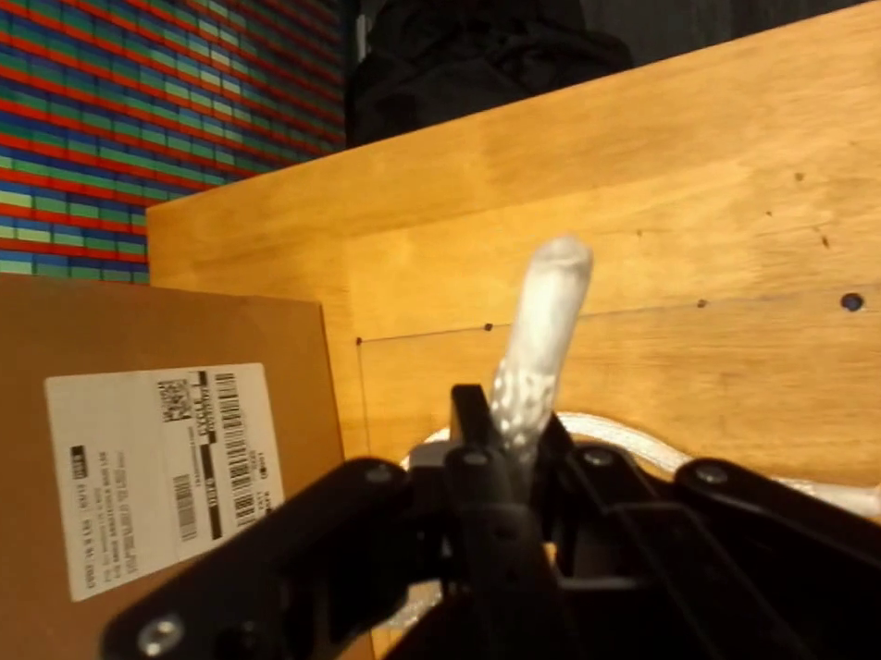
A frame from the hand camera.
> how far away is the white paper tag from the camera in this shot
14.0in.
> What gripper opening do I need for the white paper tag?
3.9in.
